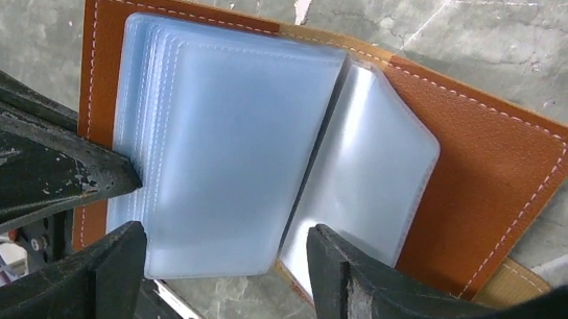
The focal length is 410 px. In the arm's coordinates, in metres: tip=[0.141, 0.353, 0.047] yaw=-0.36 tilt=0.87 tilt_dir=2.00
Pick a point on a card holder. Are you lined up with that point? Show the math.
Card holder: pixel (218, 123)
Going straight down, the gripper lands at: (238, 224)
Offset right in the picture ≈ 0.002 m
Offset up in the picture ≈ 0.039 m
Picture right, in the arm's axes = (cos(yaw), sin(yaw)) = (cos(-0.36), sin(-0.36)) = (0.936, -0.352)
Picture up, in the arm's axes = (-sin(yaw), cos(yaw)) = (0.352, 0.936)
Move = offset right × picture right + offset up × picture up = 0.002 × (0.936, -0.352) + 0.039 × (0.352, 0.936) = (0.016, 0.036) m
Goal = tip + move = (0.141, 0.353) + (0.016, 0.036) = (0.157, 0.389) m
Distance to move = √(0.016² + 0.036²) = 0.039 m
Lined up (within 0.02 m)? 0.039 ≥ 0.02, so no
